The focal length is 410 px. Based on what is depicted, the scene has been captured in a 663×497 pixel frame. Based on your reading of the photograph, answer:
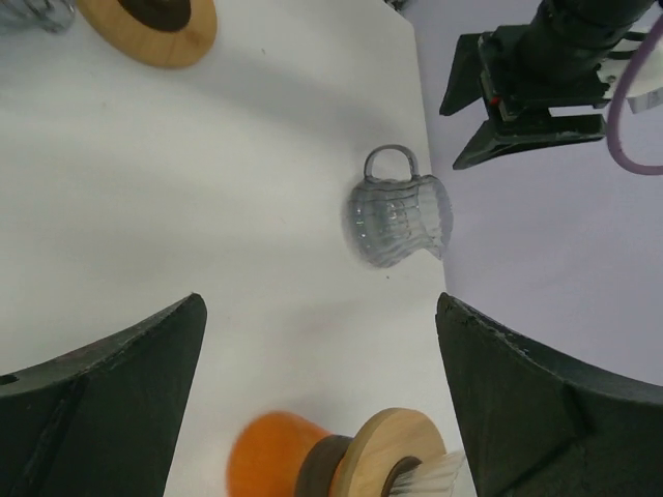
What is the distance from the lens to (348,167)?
1.625ft

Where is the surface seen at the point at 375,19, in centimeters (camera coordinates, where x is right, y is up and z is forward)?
(6.5, 34.5, 59.6)

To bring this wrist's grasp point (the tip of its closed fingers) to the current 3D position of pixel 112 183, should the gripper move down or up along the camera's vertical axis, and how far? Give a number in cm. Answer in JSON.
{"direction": "up", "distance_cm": 6.9}

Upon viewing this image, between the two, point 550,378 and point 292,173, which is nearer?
point 550,378

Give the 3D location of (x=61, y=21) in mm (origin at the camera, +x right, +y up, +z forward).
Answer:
(-189, 162, 281)

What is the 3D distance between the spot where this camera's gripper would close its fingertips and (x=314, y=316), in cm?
27.1

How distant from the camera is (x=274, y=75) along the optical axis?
1.394 ft

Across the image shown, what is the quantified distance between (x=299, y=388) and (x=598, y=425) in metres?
0.349

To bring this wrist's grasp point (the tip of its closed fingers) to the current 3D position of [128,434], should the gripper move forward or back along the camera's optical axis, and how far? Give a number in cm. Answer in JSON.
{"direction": "back", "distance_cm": 5.8}

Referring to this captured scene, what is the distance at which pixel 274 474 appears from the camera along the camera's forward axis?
0.295 metres

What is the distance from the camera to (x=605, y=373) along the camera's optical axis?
8.4 cm

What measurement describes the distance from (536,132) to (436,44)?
1.391 ft

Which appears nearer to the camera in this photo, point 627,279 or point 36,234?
point 36,234

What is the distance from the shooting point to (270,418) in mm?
353

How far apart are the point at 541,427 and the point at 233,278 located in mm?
303

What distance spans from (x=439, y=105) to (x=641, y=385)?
0.643 metres

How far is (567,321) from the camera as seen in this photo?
0.518 meters

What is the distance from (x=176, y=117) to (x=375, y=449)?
0.293 meters

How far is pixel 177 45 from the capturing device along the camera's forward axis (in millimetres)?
335

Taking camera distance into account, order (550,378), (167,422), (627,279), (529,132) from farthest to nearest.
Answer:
(627,279) → (529,132) → (167,422) → (550,378)

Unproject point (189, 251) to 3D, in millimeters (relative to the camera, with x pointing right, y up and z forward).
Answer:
(-114, 1, 326)

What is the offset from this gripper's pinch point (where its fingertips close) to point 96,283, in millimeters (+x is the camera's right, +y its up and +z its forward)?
(-155, -1, 124)

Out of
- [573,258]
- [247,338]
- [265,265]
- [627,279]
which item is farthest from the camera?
[573,258]

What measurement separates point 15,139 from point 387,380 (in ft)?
1.387

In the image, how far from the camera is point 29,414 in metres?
0.060

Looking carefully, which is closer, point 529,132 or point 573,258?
point 529,132

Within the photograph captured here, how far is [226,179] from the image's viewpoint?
363mm
